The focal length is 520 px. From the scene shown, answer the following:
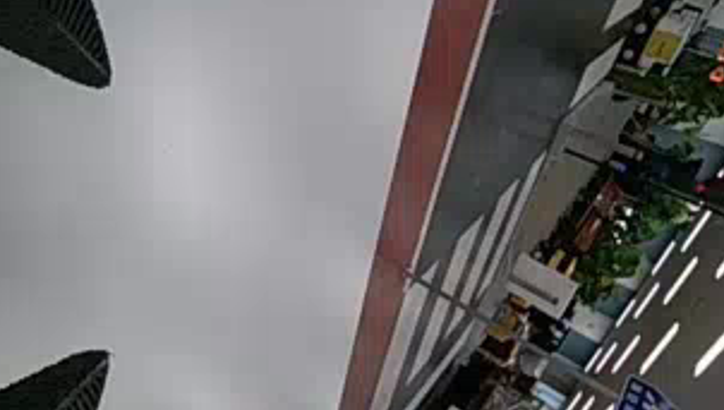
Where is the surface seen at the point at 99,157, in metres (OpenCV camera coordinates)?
(-0.136, -0.025, 0.258)

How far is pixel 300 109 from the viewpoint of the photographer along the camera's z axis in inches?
15.39

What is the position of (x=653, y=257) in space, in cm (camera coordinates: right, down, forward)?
(510.5, 93.8, 955.8)

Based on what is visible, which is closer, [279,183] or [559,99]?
[279,183]

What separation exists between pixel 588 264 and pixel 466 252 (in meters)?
5.031

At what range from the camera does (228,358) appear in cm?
47.1

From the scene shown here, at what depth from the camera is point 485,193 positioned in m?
4.542

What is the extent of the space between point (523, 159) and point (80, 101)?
17.108ft

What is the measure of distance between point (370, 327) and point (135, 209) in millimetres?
3473

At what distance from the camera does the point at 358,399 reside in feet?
13.938

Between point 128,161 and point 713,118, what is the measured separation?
9.922 m

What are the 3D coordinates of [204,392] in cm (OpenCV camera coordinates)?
(-14.5, 17.2, 46.3)

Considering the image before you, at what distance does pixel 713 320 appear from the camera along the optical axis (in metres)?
6.235

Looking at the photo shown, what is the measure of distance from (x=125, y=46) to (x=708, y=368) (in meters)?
6.745

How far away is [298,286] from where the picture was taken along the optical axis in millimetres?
528

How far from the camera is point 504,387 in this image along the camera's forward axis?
8.147 meters

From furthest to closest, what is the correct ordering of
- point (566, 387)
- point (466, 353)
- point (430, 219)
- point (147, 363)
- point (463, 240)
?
point (566, 387), point (466, 353), point (463, 240), point (430, 219), point (147, 363)

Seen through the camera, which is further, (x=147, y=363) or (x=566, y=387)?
(x=566, y=387)

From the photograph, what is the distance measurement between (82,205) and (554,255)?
9.033 m

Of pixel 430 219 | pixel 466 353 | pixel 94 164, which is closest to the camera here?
pixel 94 164

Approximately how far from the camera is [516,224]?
20.438 feet

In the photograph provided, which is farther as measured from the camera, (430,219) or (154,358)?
(430,219)

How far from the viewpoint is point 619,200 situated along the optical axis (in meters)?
9.289
